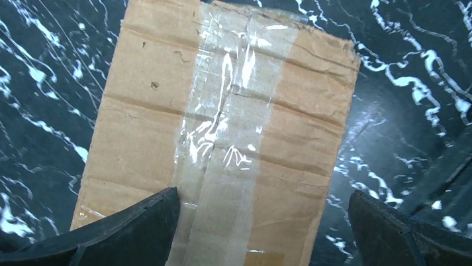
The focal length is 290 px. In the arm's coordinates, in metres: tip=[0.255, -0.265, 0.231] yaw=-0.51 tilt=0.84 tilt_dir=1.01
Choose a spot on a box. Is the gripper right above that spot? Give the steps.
Box: pixel (230, 85)
Going straight down, the gripper lands at: (255, 169)
Gap right in the image ~ -0.016 m
Gap up in the image ~ 0.056 m
Image right, in the arm's axes = (cos(yaw), sin(yaw)) = (cos(-0.51), sin(-0.51)) = (0.873, -0.488)
Image up, in the arm's axes = (-sin(yaw), cos(yaw)) = (0.488, 0.873)
Move = gap right * image right + gap up * image up = -0.016 * (0.873, -0.488) + 0.056 * (0.488, 0.873) = (0.013, 0.057) m
Target = tip + move = (0.255, -0.265) + (0.013, 0.057) = (0.268, -0.208) m
Distance to move = sqrt(0.013**2 + 0.057**2) = 0.058 m
Lined up (within 0.02 m)? 0.058 >= 0.02, so no
